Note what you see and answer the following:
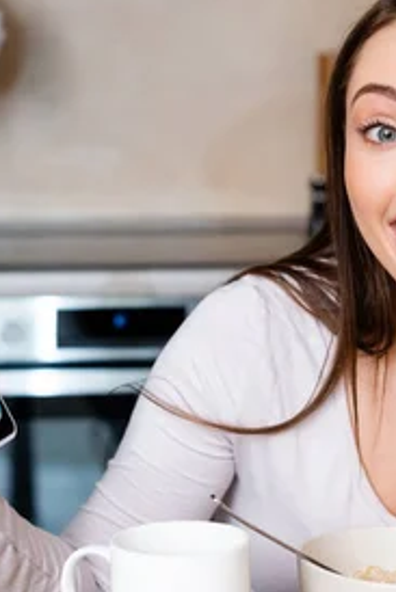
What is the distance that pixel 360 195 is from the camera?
130 centimetres

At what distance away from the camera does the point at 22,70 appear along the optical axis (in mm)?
2740

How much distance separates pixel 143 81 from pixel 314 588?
6.02 feet

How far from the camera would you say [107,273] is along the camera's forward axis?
224cm

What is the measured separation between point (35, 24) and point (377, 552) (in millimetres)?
1805

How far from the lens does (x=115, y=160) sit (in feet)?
9.07

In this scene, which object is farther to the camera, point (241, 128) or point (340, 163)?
point (241, 128)

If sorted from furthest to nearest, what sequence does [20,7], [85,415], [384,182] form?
[20,7] > [85,415] > [384,182]

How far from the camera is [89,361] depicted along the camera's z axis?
2253mm

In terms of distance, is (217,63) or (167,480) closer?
(167,480)

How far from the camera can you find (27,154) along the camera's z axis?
2.76 m

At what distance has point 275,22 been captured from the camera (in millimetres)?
2735

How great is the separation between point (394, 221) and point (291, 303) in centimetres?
23

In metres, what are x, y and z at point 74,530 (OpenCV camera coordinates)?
(-0.10, 0.20, 1.33)

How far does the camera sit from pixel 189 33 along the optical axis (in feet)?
8.96

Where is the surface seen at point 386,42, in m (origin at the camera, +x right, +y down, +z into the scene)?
(0.16, -0.22, 1.31)

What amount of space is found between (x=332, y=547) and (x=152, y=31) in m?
1.76

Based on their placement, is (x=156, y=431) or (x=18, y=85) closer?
(x=156, y=431)

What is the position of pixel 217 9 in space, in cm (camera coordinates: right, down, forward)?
(3, -51, 273)

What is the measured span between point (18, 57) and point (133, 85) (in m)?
0.21

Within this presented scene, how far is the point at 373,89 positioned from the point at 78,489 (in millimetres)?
1182

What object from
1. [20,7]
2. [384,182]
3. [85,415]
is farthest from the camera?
[20,7]

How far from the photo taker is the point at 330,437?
4.58 feet
